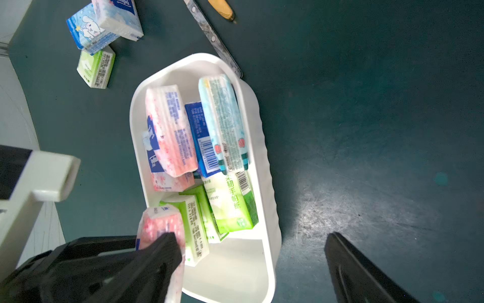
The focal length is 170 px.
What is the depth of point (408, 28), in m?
0.143
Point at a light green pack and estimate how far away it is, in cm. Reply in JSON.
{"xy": [215, 237], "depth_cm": 22.3}
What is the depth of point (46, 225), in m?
0.549
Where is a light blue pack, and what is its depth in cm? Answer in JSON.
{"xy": [93, 38], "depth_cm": 26.9}
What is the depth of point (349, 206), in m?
0.179
